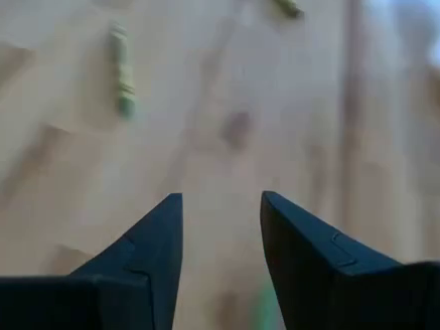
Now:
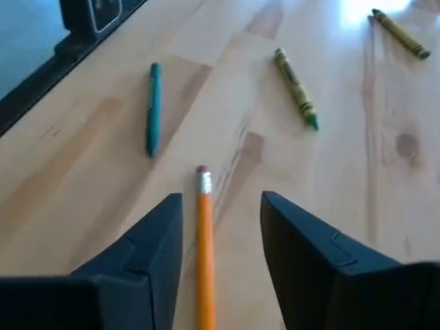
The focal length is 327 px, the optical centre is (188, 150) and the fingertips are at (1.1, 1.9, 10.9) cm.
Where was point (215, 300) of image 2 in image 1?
out of view
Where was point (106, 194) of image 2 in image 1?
out of view
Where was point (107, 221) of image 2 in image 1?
out of view
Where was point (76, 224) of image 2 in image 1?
out of view
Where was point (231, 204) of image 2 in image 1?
out of view
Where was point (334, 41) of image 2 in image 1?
[195, 6]
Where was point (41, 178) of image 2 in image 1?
out of view
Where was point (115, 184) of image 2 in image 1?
out of view
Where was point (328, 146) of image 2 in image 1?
[139, 134]
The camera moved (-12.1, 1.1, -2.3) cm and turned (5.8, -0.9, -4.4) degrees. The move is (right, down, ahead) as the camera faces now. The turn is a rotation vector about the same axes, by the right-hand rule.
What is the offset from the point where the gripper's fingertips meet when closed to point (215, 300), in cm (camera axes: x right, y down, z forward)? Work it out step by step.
Same point in image 1: out of view, so can't triangulate
Estimated depth ~ 14.8 cm
Right of the camera = (x - centre x) * depth / focal length = (215 - 188) * 14.8 / 327 = 1.2 cm
Down from the camera = (y - centre y) * depth / focal length = (300 - 150) * 14.8 / 327 = 6.8 cm
From the fingertips = (right, down, depth) - fingertips = (1.2, 6.8, 14.8) - (1.1, 1.9, 10.9) = (0.1, 4.9, 3.9) cm
Is that point where the fingertips would close? no
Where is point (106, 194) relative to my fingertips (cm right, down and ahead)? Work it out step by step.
Same point in image 1: out of view, so can't triangulate
Estimated depth ~ 17.8 cm
Right of the camera = (x - centre x) * depth / focal length = (106 - 188) * 17.8 / 327 = -4.5 cm
Down from the camera = (y - centre y) * depth / focal length = (194 - 150) * 17.8 / 327 = 2.4 cm
From the fingertips = (right, down, depth) - fingertips = (-4.5, 2.4, 17.8) - (1.1, 1.9, 10.9) = (-5.6, 0.5, 6.9) cm
Is that point where the fingertips would close? no
